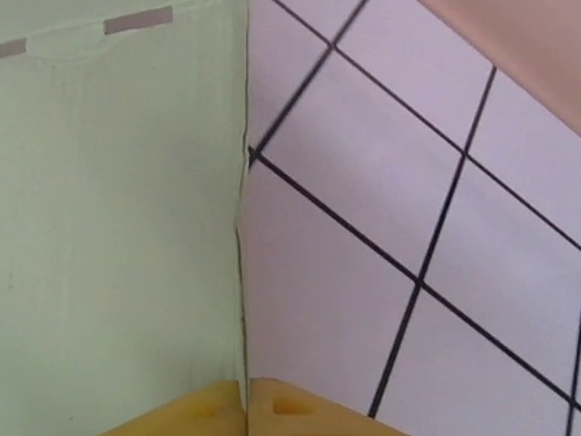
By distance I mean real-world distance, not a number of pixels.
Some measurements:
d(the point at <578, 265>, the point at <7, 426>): 32.5 centimetres.
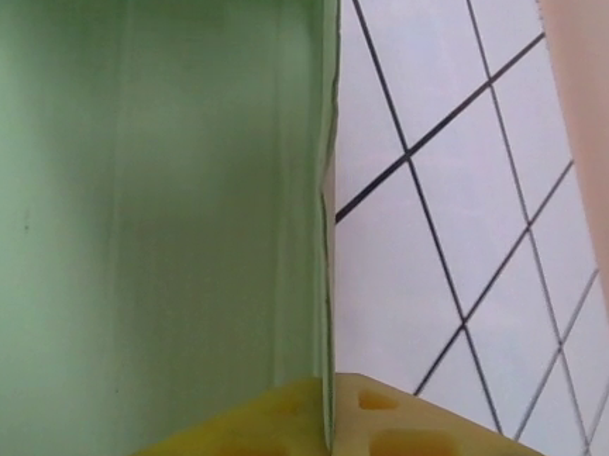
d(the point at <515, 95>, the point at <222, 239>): 25.3 centimetres.
